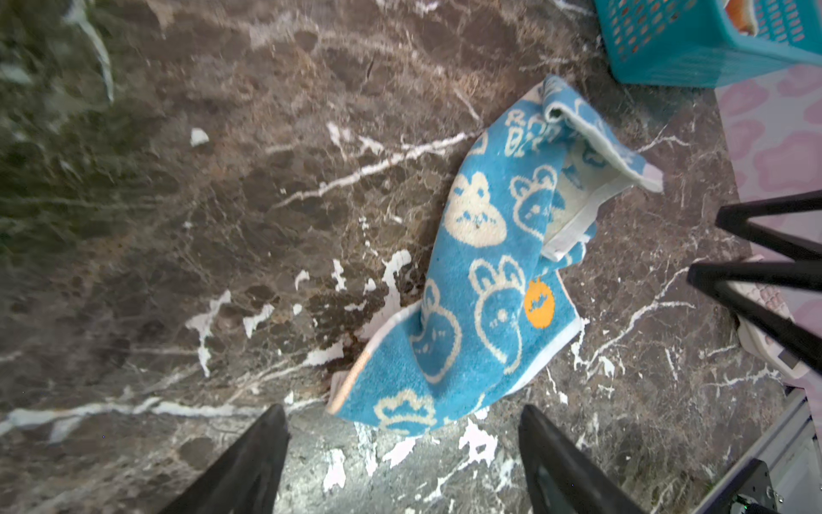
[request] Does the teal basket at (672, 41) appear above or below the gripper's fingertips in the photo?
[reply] The teal basket at (672, 41) appears above the gripper's fingertips in the photo.
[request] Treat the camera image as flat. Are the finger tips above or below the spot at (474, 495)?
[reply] In the camera image, the finger tips are above the spot at (474, 495).
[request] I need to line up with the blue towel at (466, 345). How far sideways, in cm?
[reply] My estimate is 4.0 centimetres right.
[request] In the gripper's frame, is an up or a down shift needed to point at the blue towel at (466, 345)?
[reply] Shift down.
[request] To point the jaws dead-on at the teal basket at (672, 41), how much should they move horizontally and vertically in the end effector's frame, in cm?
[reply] Move 28.0 centimetres right and 13.9 centimetres up.
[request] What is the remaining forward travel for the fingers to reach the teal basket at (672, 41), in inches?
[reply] 11.3 inches.
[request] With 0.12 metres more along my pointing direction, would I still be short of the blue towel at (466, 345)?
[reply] no
